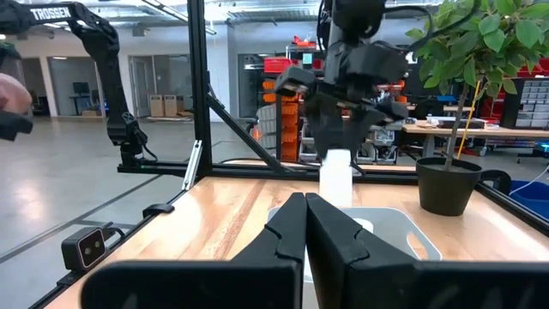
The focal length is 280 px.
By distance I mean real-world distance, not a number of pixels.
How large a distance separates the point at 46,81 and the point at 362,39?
6529 mm

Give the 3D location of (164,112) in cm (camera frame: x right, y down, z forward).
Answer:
(-212.3, -82.9, 524.8)

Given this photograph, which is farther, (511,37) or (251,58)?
(251,58)

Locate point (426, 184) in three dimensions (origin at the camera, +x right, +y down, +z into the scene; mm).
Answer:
(311, 58, 571)

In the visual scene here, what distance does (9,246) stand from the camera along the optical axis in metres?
1.919

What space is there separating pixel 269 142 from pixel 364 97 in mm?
2538

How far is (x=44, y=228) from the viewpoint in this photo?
2.147 metres

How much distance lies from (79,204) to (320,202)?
3.119 meters

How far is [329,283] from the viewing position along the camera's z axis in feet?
0.235

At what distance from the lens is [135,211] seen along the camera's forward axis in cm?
245.6

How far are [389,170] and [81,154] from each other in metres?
4.752

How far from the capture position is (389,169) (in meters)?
0.857

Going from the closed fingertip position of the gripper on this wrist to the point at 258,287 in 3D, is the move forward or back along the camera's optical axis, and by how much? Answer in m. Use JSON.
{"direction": "back", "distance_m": 0.074}

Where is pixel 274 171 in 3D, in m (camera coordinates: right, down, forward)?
(-0.004, 0.044, 0.799)

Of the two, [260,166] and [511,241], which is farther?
[260,166]

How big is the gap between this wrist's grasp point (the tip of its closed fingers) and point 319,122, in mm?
265

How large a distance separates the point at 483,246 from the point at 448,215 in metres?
0.111

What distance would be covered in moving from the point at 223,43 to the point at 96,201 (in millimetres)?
3572

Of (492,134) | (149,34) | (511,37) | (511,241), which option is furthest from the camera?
(149,34)

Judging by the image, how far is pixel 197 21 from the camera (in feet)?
2.343

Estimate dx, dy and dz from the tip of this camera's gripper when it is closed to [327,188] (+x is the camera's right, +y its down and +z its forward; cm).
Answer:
(5.4, 2.3, 24.6)

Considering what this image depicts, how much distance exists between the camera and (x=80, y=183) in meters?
3.093

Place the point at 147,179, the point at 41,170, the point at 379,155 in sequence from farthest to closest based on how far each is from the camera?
1. the point at 41,170
2. the point at 147,179
3. the point at 379,155

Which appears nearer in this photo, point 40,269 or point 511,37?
point 511,37

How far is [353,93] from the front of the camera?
0.363 metres

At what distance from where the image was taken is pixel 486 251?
44.4 centimetres

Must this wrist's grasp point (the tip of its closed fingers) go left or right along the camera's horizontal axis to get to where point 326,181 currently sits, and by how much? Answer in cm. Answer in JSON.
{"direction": "right", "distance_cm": 5.3}
